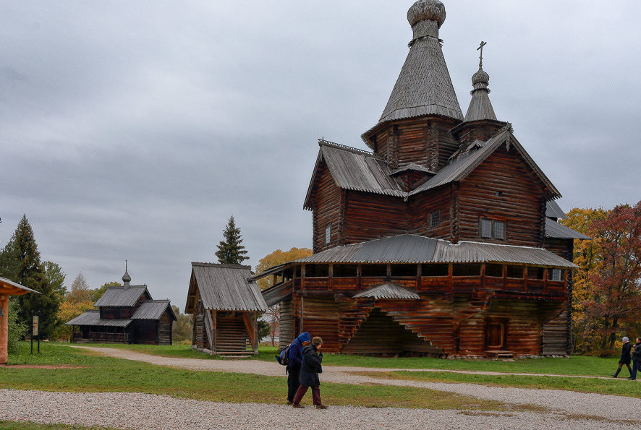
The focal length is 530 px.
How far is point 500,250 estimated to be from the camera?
29887 mm

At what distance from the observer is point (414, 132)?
37859 millimetres

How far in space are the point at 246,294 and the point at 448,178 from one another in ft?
43.7

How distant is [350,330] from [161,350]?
1446 cm

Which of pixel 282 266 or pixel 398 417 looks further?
pixel 282 266

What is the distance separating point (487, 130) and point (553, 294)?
13154mm

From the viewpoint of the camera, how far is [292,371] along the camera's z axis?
12.2 metres

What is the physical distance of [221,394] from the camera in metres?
13.3

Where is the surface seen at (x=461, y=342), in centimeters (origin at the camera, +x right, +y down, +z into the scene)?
(748, 676, 2842)

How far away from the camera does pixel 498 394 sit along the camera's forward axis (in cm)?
1527

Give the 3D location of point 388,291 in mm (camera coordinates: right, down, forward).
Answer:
(3564, 4027, 28104)

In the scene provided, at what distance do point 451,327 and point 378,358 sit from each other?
4190 millimetres

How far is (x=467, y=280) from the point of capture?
2772 centimetres

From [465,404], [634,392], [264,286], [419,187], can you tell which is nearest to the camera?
[465,404]

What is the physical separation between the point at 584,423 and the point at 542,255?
21.2m

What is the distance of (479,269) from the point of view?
30245 millimetres

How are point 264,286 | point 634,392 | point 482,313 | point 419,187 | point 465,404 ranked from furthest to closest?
point 264,286
point 419,187
point 482,313
point 634,392
point 465,404

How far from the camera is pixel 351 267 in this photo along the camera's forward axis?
108 ft

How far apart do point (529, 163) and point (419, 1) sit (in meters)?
17.2

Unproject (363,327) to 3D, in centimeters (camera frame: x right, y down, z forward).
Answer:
(250, 654, 3101)

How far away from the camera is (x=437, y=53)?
4102cm

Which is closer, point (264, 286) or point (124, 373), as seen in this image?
point (124, 373)

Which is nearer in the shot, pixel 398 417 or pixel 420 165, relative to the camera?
pixel 398 417
